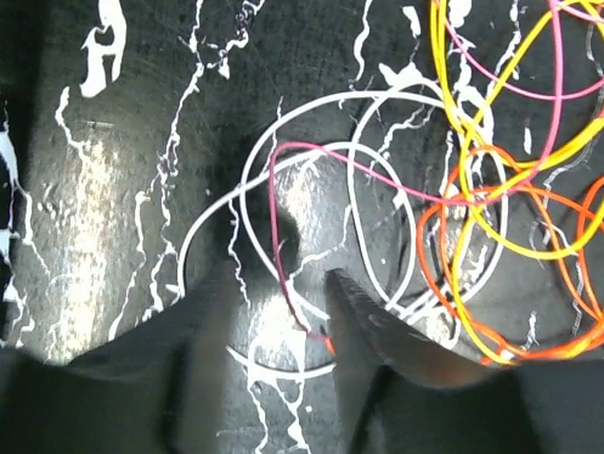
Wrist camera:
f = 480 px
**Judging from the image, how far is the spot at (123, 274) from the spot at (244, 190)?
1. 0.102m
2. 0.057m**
2. 0.057m

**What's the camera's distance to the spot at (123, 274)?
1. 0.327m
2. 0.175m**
2. 0.175m

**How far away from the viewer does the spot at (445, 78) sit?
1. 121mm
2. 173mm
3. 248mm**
2. 173mm

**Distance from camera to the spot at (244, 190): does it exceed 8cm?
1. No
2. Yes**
2. Yes

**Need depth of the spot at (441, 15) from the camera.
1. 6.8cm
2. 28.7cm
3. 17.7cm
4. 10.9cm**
3. 17.7cm

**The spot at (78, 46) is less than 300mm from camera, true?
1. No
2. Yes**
2. Yes

